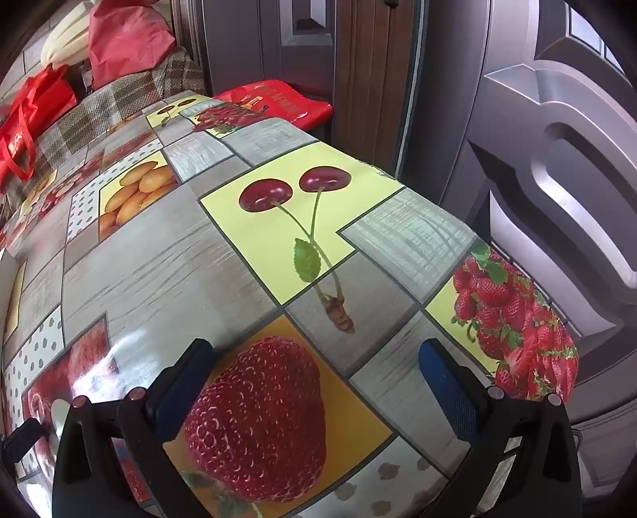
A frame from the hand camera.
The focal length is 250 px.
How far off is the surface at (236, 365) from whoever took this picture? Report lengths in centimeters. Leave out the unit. 10.6
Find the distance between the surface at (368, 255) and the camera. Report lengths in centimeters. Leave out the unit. 13.8
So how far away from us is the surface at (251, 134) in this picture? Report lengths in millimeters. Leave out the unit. 227
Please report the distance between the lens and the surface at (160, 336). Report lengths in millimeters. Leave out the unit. 111
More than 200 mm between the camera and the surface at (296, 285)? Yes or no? no
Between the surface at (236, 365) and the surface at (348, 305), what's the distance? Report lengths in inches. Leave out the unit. 2.5
